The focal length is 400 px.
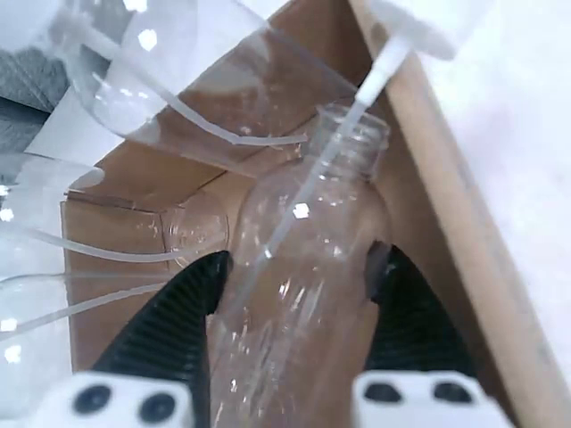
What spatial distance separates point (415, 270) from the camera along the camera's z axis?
122 mm

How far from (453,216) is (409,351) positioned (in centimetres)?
3.1

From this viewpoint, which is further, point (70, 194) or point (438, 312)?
point (70, 194)

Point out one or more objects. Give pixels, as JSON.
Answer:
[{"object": "clear plastic bottle", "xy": [304, 205]}]

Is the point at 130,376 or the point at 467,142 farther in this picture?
the point at 467,142

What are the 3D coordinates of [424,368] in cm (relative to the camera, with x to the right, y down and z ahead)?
(2.7, 3.2, 8.4)

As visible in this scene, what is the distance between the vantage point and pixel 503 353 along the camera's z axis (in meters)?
0.07

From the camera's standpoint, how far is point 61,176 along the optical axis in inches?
11.64

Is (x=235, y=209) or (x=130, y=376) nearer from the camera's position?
(x=130, y=376)

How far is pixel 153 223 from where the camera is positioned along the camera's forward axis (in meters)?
0.21

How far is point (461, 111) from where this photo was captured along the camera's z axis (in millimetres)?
138

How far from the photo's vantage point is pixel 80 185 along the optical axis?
18.2cm

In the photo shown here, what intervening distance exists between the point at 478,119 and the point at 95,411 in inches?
5.24

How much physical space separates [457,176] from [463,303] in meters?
0.06

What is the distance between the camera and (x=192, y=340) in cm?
9.6

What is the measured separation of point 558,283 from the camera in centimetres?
11.5

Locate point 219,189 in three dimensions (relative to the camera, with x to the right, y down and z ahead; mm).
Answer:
(-38, -13, 207)
